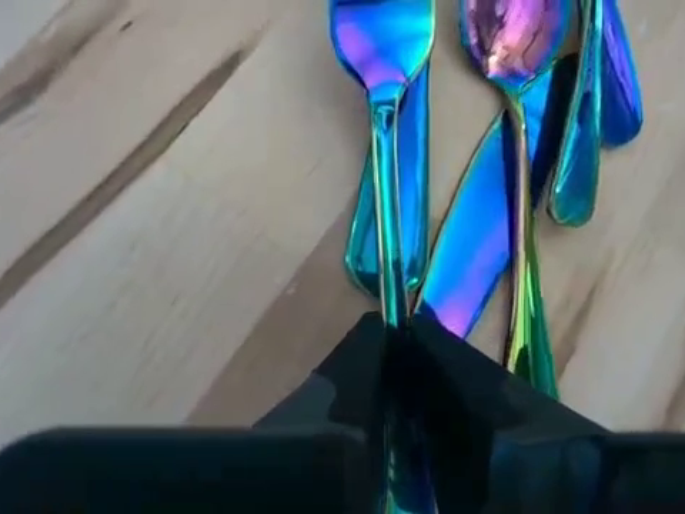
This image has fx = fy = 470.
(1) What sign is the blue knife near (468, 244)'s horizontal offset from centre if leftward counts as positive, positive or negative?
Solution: Negative
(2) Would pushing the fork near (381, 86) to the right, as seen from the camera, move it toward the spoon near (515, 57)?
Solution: Yes
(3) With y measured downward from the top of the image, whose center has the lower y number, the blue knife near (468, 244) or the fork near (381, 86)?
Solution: The fork
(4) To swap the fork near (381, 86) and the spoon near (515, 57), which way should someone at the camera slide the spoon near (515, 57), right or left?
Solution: Left
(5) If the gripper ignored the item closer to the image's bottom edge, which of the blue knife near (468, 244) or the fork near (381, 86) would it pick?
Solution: The fork
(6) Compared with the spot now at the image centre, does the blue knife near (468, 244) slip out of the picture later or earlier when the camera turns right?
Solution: Later
